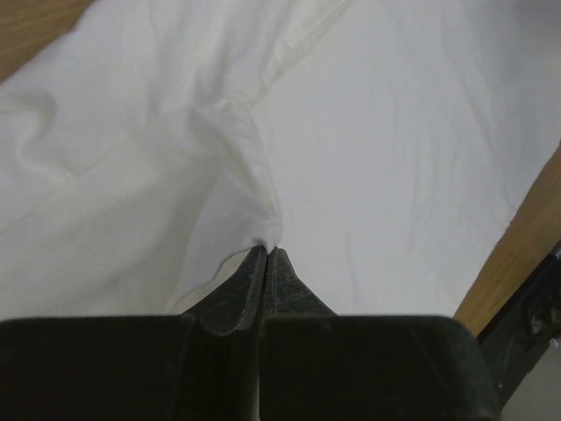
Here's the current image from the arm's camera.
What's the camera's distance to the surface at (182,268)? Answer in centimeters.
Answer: I'd estimate 19.4 centimeters.
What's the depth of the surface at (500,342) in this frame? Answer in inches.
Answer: Estimated at 16.9 inches.
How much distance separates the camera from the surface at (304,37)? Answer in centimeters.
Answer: 22.3 centimeters.
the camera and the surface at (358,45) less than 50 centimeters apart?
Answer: yes
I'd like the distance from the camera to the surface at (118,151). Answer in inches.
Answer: It's 6.8 inches away.
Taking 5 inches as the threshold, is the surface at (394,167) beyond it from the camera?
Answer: yes
